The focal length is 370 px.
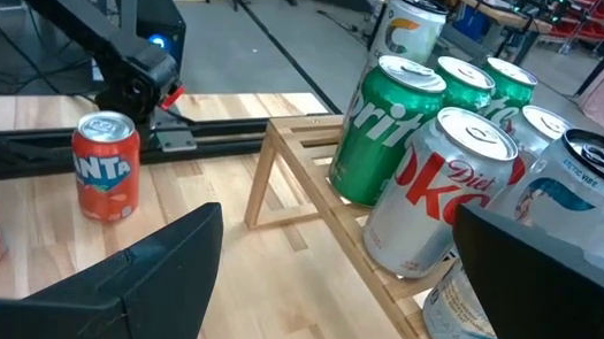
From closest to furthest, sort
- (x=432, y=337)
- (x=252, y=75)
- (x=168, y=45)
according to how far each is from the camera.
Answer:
1. (x=432, y=337)
2. (x=168, y=45)
3. (x=252, y=75)

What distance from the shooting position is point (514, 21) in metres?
2.728

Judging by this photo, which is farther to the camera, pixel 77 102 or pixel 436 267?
pixel 77 102

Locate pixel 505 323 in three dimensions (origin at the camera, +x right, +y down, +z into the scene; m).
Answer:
(0.047, 0.035, 0.084)

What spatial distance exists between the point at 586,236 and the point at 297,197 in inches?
16.91

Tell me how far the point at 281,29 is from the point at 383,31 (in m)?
3.300

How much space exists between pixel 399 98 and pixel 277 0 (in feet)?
13.713

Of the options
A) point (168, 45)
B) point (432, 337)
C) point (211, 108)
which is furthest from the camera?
point (168, 45)

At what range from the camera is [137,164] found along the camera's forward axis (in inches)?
17.01

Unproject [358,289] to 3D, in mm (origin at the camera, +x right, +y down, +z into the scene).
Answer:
(71, 150, 471)

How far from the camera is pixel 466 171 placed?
8.60 inches

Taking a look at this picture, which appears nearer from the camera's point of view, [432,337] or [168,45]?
[432,337]

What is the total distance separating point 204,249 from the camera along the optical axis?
0.298 ft

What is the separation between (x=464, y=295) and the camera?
0.729 feet

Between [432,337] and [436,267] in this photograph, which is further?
[436,267]

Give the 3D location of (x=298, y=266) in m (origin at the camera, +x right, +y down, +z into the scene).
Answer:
(-0.004, 0.121, 0.475)

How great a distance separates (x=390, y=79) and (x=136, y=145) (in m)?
0.289

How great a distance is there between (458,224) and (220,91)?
229.6 cm

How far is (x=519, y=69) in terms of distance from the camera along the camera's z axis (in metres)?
0.381

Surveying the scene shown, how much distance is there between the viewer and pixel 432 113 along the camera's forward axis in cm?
27.2

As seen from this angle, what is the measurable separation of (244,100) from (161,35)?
1231 mm

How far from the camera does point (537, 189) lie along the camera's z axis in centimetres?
17.9

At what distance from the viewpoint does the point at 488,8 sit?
274.5cm
